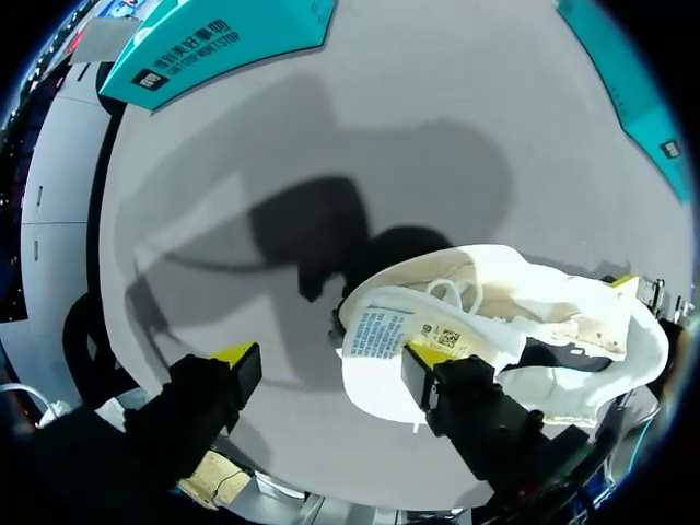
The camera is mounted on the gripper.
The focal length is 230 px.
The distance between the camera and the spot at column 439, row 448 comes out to 0.175 m.
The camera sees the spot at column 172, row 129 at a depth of 0.240 m.
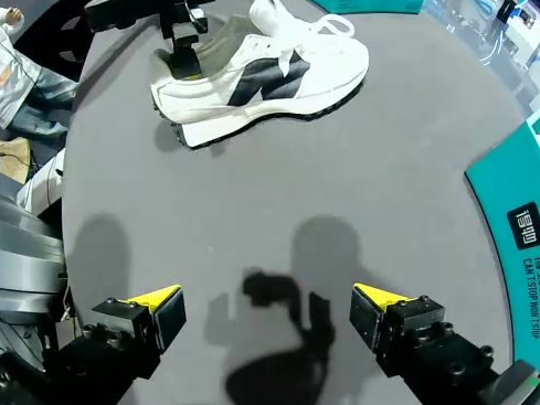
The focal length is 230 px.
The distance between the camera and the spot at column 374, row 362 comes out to 0.196 m.
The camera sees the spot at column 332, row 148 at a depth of 0.275 m.
